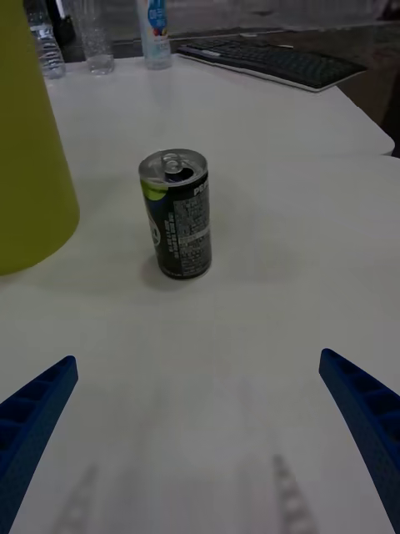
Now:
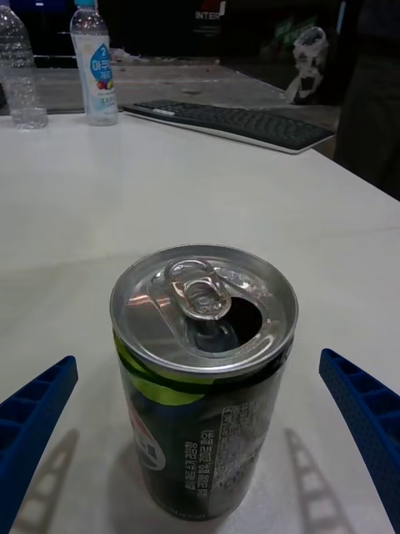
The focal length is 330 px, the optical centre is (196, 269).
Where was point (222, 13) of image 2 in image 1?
out of view
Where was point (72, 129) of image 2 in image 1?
[133, 73]
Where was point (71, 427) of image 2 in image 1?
[127, 246]
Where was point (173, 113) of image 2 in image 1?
[219, 54]
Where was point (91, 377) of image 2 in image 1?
[138, 228]
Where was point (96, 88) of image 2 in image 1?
[152, 35]
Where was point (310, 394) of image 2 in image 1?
[252, 241]
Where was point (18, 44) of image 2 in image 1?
[92, 0]
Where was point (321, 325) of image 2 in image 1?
[274, 211]
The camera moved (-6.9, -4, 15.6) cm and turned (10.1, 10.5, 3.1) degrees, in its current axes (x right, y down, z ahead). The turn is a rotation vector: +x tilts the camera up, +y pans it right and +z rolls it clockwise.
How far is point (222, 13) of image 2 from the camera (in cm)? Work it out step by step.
Same point in image 1: out of view, so can't triangulate
Estimated depth ≈ 478.5 cm
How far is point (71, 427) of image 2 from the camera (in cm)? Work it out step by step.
Same point in image 1: (127, 246)
Lens distortion: small
Without the rotation = (127, 246) rotated by (-10.1, -10.5, -3.1) degrees = (60, 311)
Disparity in y = 311 - 427 = -116 px
Pixels from centre = 311 - 269 = 42 px
Depth = (focal length * move down - pixels from centre * move ahead) / disparity = (330 * (-4) - 42 * 15.6) / (-116) = (-1320 - 655.2) / (-116) = -1975.2 / (-116) = 17.0 cm
